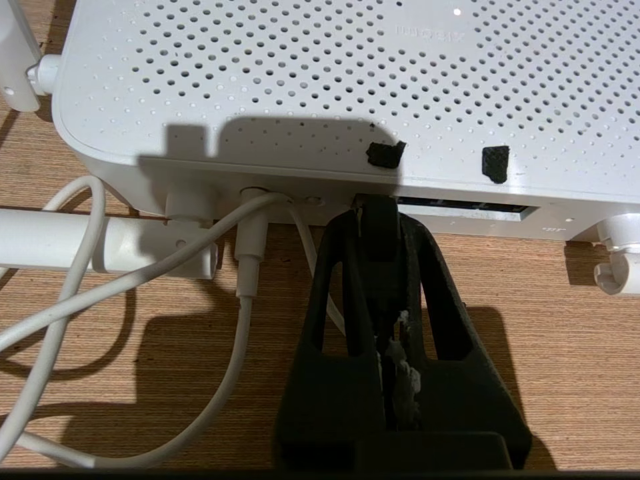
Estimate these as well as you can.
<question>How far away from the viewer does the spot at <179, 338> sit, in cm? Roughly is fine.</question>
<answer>13 cm</answer>
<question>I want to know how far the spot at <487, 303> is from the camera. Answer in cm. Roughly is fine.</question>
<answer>14 cm</answer>
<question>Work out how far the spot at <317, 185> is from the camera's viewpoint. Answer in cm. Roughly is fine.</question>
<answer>11 cm</answer>
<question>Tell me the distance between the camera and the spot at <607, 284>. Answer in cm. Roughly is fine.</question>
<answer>13 cm</answer>
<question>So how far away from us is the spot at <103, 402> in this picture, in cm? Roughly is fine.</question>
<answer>12 cm</answer>
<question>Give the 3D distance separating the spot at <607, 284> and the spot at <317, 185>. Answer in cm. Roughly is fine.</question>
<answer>10 cm</answer>
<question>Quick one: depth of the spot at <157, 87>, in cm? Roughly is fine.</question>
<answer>11 cm</answer>
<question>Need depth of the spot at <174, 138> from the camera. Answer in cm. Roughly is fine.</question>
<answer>11 cm</answer>
